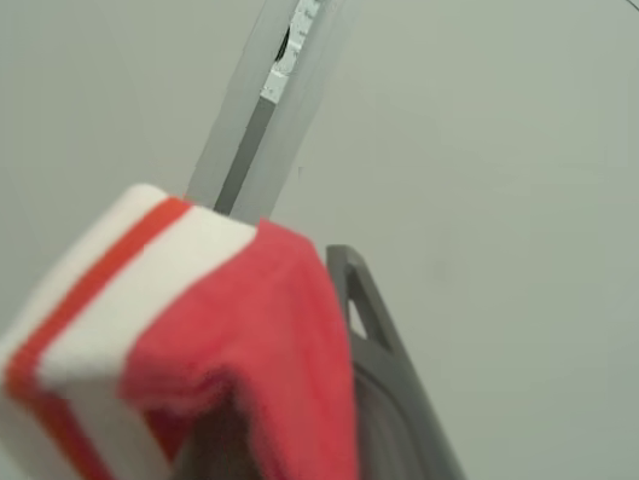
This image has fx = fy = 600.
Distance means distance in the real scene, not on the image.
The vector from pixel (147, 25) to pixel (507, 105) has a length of 0.430 m.
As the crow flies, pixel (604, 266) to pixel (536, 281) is 0.123 m.
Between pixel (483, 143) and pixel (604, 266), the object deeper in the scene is pixel (604, 266).
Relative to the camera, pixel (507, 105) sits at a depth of 0.716 m.
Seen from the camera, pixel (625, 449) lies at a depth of 0.943 m.
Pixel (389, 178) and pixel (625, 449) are 0.622 m apart.
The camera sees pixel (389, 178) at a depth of 0.669 m.
